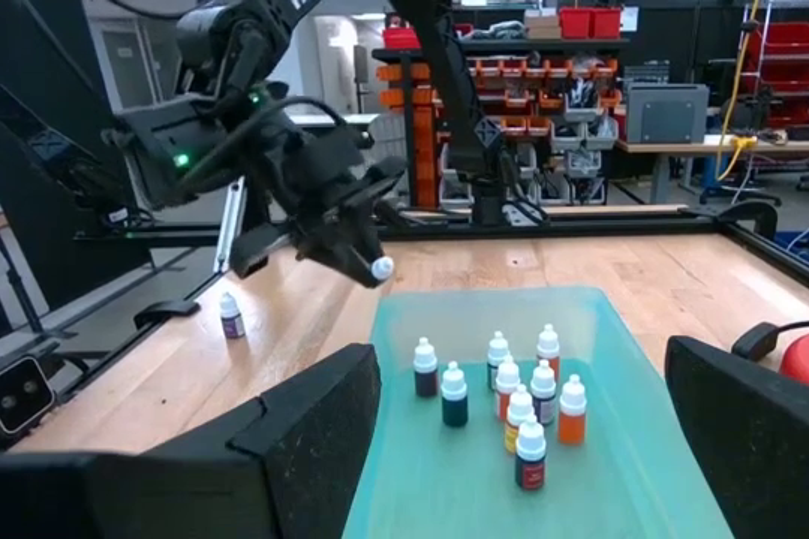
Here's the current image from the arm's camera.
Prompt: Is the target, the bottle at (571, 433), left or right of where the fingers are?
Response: Right.

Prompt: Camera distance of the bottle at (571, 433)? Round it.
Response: 0.33 m.

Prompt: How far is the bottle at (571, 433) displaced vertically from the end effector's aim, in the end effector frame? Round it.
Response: Down: 0.16 m.

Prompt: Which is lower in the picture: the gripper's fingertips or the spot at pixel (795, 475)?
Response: The spot at pixel (795, 475).

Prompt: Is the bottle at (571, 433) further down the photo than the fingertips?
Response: Yes.

